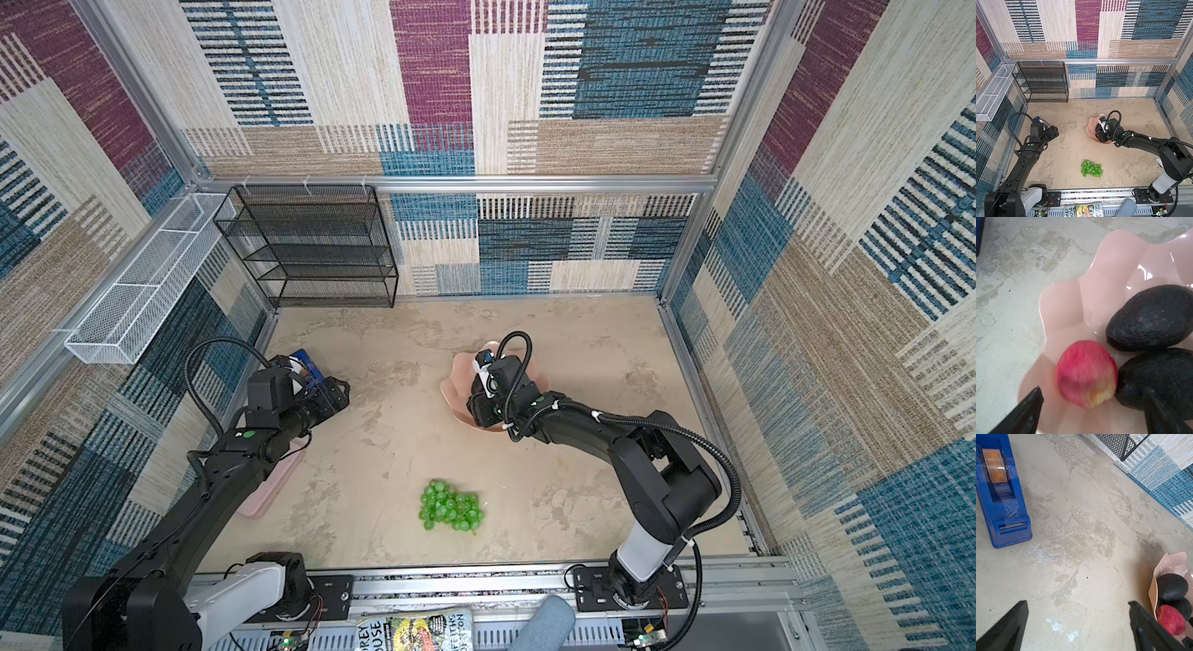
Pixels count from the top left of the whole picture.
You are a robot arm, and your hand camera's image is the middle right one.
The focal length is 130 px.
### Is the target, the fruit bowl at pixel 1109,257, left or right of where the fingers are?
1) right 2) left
1)

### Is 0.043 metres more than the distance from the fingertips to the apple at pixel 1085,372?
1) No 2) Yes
2)

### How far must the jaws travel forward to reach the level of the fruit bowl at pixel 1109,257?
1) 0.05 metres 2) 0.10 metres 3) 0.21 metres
2)

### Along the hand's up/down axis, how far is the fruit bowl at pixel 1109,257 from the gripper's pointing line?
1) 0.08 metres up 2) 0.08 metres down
1)

